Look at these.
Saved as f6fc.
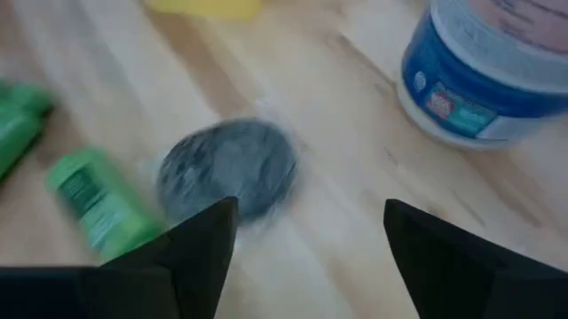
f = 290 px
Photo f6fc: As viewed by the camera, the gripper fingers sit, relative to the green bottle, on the right.
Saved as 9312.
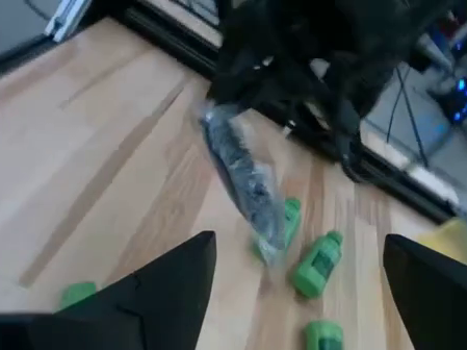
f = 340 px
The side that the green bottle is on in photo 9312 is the right.
